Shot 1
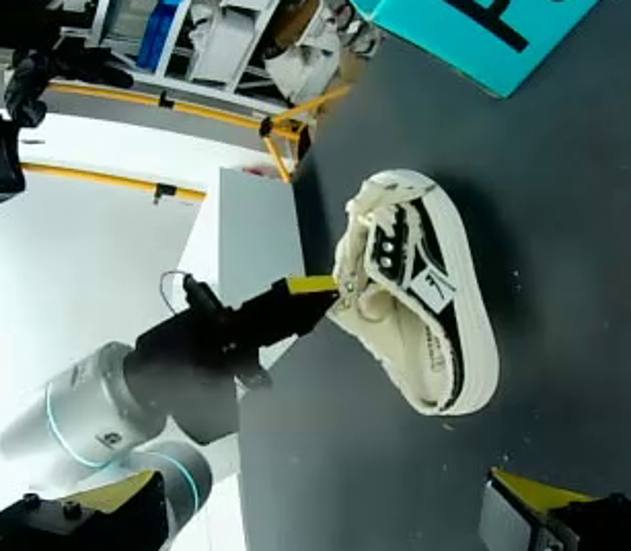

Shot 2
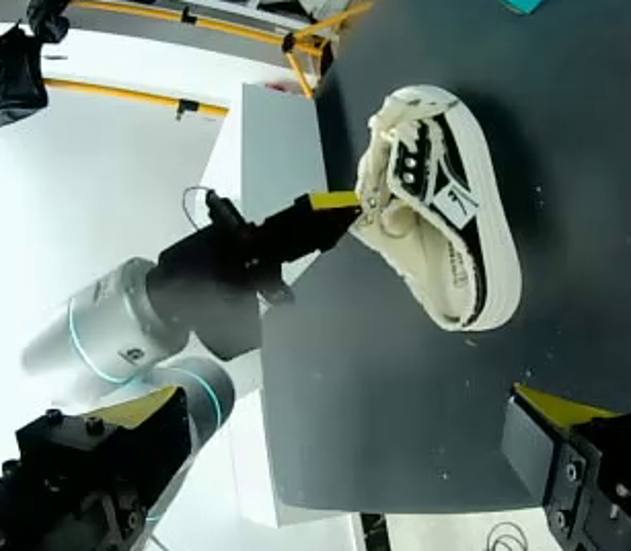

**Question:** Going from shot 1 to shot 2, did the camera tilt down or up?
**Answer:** down

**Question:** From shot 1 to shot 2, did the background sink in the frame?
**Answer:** no

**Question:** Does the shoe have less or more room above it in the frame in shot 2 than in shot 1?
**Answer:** less

